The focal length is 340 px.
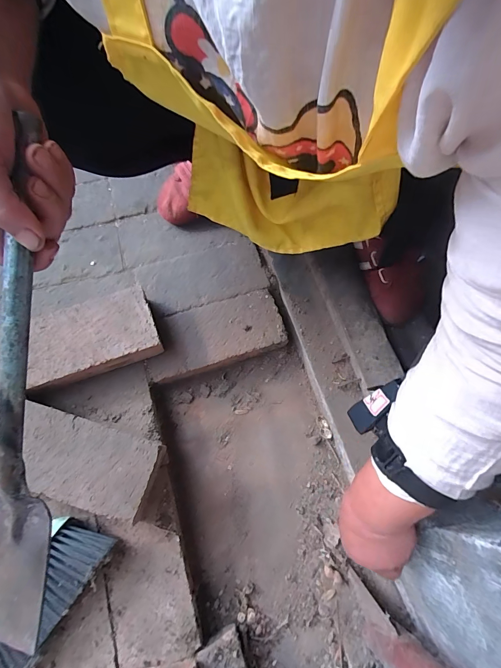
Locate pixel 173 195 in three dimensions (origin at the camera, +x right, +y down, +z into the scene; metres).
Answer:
(-0.140, -0.249, 0.610)

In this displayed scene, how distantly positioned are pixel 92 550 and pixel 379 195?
1.770 feet

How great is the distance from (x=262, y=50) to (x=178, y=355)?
1.451ft

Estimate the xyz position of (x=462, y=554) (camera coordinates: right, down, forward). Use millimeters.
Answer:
(200, 208, 325)

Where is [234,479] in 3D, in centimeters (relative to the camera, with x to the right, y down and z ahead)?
(-2.5, 23.2, 53.9)

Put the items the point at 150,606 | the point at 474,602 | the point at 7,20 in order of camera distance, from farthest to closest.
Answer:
the point at 150,606
the point at 474,602
the point at 7,20

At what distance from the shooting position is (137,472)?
447 millimetres

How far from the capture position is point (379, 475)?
31.3cm

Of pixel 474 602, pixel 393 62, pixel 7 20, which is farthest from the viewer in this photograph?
pixel 474 602

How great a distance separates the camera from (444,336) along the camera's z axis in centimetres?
26.2

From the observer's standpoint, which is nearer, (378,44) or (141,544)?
(378,44)

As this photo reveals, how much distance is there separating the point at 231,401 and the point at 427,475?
35.2 cm

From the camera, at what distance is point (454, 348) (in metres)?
0.25

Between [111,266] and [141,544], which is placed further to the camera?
[111,266]

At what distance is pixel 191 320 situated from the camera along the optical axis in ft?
1.89

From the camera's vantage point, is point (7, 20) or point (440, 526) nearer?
point (7, 20)

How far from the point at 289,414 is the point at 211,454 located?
0.482 feet

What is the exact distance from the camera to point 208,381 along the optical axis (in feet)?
1.92

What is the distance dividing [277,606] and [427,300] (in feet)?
1.75

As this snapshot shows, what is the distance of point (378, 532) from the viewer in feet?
1.09

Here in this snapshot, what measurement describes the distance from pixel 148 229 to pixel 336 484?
1.811 feet

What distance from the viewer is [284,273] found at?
2.000ft

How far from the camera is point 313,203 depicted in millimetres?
408
